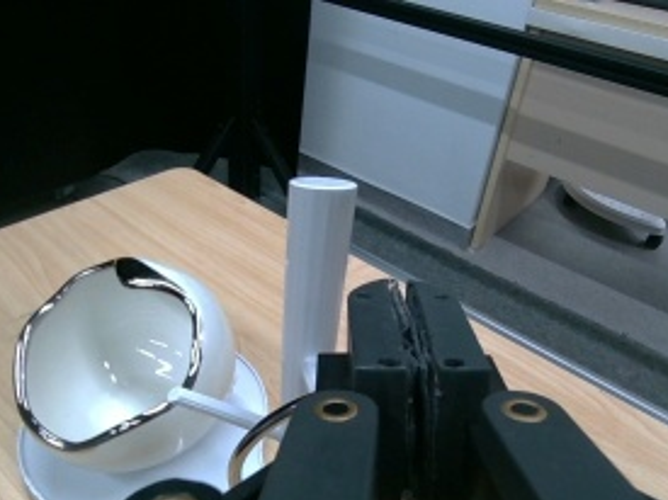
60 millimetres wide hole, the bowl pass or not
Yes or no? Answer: no
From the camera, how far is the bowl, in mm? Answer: 378
